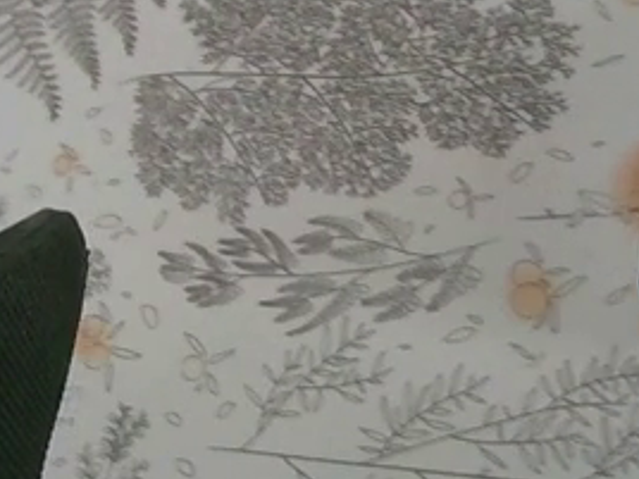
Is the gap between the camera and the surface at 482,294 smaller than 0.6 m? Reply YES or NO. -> YES
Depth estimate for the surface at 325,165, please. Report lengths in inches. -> Seen from the camera, the surface at 325,165 lies at a depth of 11.9 in.
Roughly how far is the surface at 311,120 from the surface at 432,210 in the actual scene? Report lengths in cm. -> Between the surface at 311,120 and the surface at 432,210, the distance is 5.4 cm.
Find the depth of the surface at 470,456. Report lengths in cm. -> Relative to the camera, the surface at 470,456 sits at a depth of 26.3 cm.
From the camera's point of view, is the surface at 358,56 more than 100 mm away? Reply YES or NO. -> YES
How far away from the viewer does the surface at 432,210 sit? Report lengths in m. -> The camera sees the surface at 432,210 at a depth of 0.283 m.
